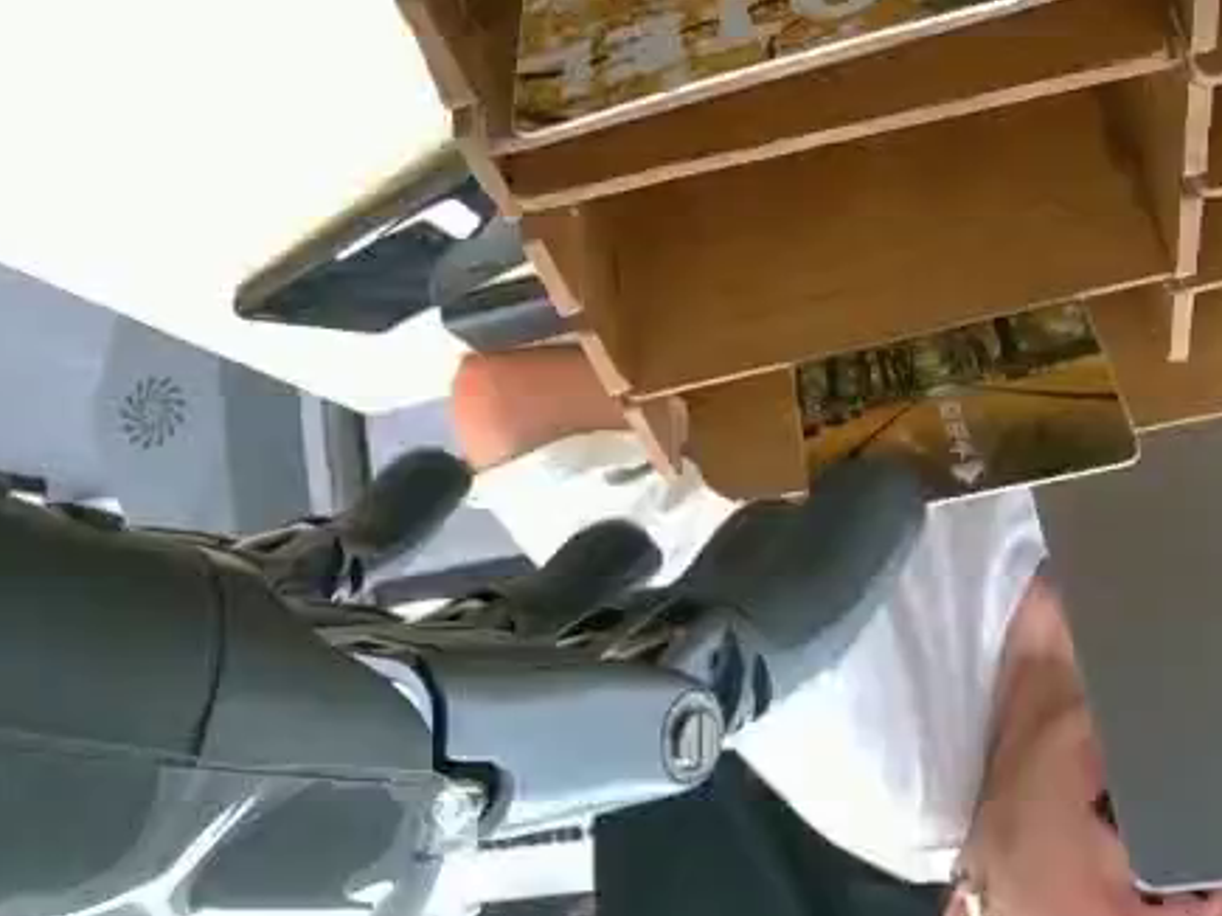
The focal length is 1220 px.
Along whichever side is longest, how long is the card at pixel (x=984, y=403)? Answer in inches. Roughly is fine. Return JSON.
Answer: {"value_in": 2}
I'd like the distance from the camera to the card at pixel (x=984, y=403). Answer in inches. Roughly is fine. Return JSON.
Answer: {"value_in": 8}
